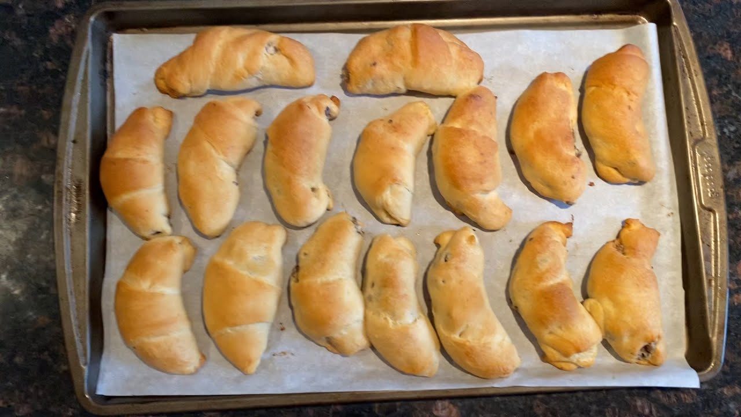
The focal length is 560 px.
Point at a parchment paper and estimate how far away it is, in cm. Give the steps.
Location: (426, 220)
Edges: (106, 251), (675, 202)
Apparent size = √((675 - 106)² + (251 - 202)²) = 571 px
Real size ≈ 38.6 cm
Depth = focal length · real size / apparent size = 560 · 38.6 / 571 = 37.9 cm
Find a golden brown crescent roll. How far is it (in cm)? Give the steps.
Location: (235, 63)
Edges: (157, 70), (310, 55)
Apparent size = √((310 - 157)² + (70 - 55)²) = 154 px
Real size ≈ 10.3 cm
Depth = focal length · real size / apparent size = 560 · 10.3 / 154 = 37.5 cm
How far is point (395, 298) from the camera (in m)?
0.343
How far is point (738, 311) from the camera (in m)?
0.379
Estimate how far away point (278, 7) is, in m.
0.387
